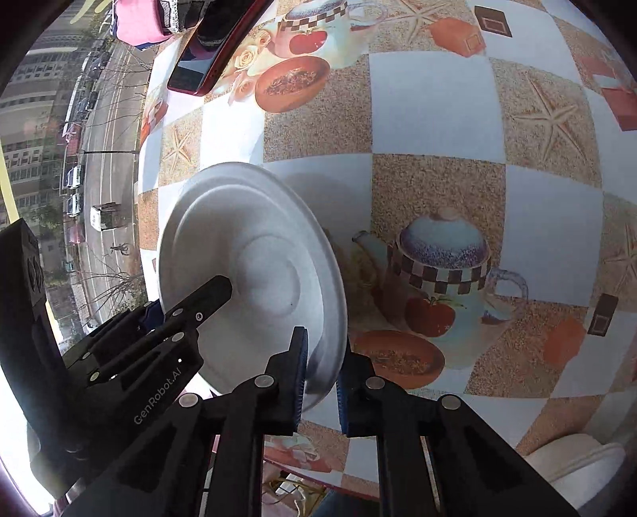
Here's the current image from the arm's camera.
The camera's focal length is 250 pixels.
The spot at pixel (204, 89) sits 0.146 metres from the camera.
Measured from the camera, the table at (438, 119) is 0.094 metres away.
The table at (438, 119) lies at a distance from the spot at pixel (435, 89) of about 0.018 metres.
